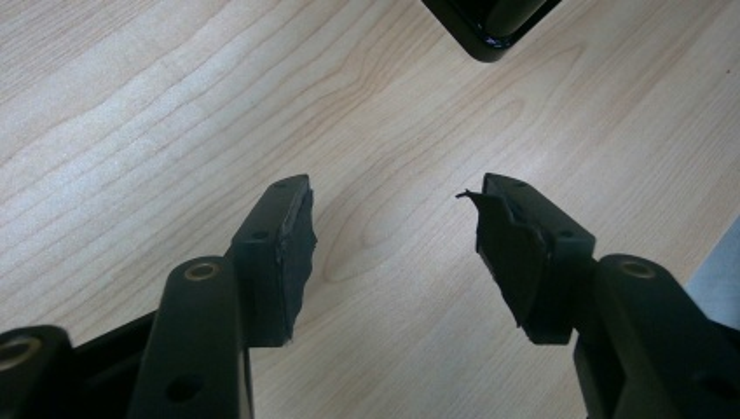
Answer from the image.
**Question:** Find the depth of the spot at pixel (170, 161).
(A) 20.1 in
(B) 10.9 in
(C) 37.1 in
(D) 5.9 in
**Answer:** (D) 5.9 in

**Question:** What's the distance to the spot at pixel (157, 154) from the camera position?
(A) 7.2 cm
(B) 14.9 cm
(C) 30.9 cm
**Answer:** (B) 14.9 cm

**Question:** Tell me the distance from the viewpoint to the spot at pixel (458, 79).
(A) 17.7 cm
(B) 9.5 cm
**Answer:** (A) 17.7 cm

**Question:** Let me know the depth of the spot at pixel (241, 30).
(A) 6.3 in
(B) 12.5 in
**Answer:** (A) 6.3 in

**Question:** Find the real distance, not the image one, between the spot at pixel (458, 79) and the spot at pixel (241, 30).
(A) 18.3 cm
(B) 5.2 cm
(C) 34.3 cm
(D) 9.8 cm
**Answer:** (D) 9.8 cm

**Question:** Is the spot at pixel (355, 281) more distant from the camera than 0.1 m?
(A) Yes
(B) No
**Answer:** (A) Yes

